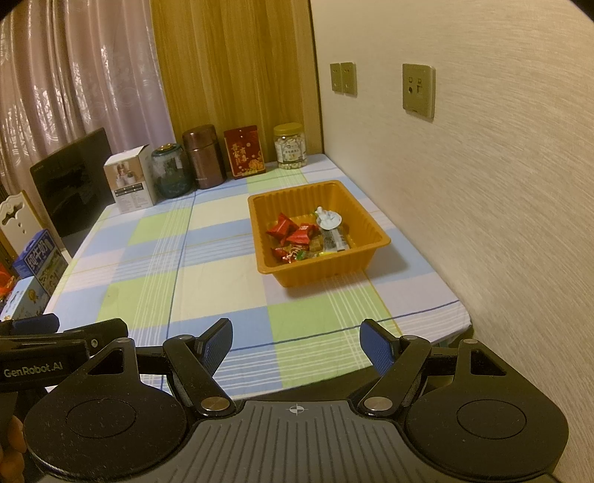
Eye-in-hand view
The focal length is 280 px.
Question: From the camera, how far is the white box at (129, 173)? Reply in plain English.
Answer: The distance from the camera to the white box at (129, 173) is 72.2 cm.

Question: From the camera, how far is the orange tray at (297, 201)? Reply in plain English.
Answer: The distance from the camera to the orange tray at (297, 201) is 62.3 cm.

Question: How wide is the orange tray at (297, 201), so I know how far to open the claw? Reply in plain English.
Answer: Measured across, the orange tray at (297, 201) comes to 21.5 cm.

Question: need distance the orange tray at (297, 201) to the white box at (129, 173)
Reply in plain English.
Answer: Straight-line distance, the orange tray at (297, 201) to the white box at (129, 173): 54.6 cm.

